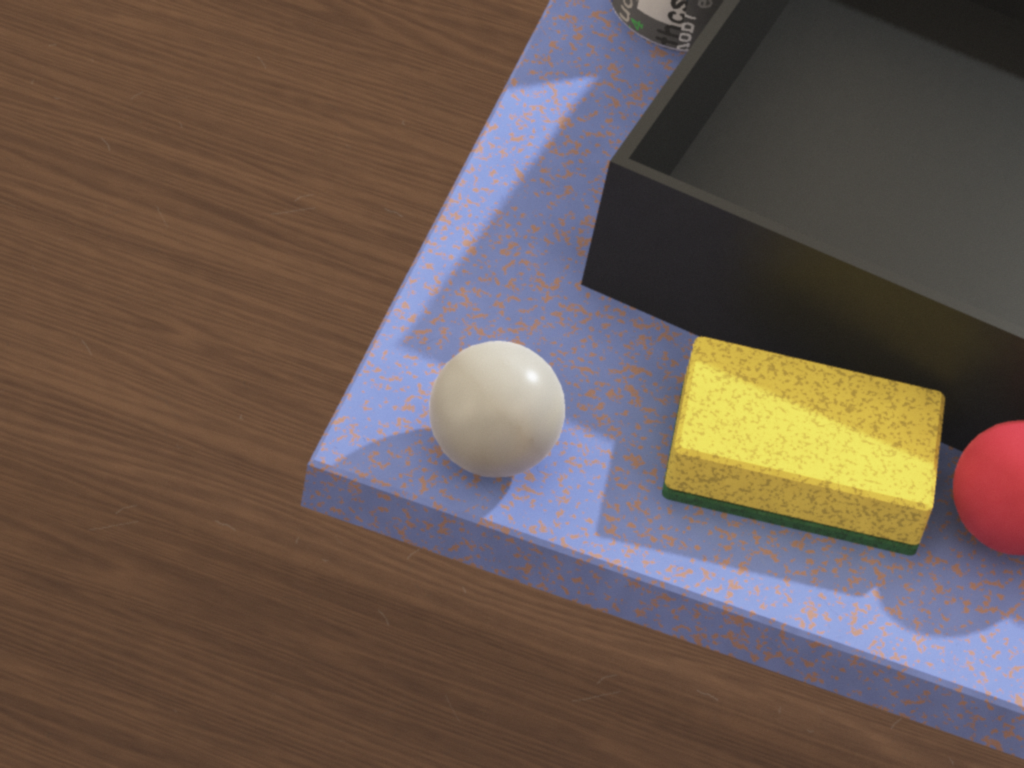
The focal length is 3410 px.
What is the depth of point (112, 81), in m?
2.74
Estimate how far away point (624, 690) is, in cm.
238.5
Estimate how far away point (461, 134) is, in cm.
276.4
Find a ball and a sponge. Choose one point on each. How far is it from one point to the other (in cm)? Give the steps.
Ball: pixel (496, 409), depth ≈ 139.0 cm
Sponge: pixel (805, 446), depth ≈ 142.6 cm
Gap in the image plane ≈ 13.0 cm
Depth gap = 142.6 − 139.0 = 3.6 cm
Total distance = √(gap in the image plane² + depth gap²) = √(13.0² + 3.6²) = 13.5 cm
